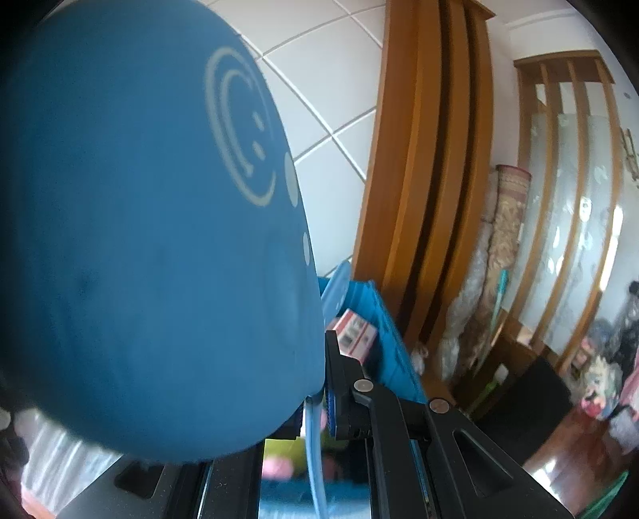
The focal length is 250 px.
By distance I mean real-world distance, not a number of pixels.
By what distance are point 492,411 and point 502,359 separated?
0.643 ft

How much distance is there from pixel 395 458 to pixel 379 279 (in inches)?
33.88

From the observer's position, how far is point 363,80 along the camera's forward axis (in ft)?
2.261

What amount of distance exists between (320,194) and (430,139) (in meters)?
0.436

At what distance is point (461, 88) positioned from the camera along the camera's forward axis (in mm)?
592

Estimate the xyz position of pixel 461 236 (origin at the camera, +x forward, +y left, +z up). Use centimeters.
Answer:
(81.5, -56.1, 13.9)

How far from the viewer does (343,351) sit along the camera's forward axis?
1.391ft

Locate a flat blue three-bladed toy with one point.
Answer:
(139, 239)

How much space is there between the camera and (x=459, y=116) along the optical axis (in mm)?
639

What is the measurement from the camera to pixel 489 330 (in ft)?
3.127

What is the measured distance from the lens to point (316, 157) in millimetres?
794

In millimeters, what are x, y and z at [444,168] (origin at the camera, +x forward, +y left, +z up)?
(719, -455, 366)

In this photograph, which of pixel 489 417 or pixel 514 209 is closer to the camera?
pixel 489 417

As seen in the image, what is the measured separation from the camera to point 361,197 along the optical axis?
864 mm

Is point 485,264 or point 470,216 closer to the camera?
point 470,216

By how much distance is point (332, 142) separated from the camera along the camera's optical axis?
778 mm

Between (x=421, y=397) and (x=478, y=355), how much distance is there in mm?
1045
